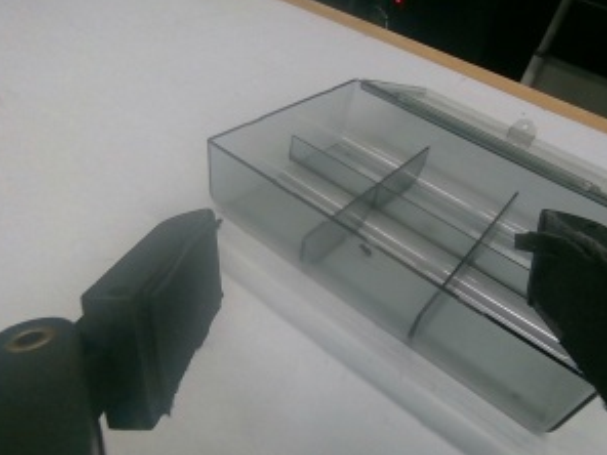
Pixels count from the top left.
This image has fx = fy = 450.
range to the point at (56, 343) (m) = 0.064
more remote of the point at (542, 64) and the box at (419, 232) = point at (542, 64)
depth to the point at (181, 271) (m) = 0.080
the point at (575, 13) range from camera (m) = 1.352
larger camera distance the point at (562, 331) or the point at (333, 179) = point at (333, 179)
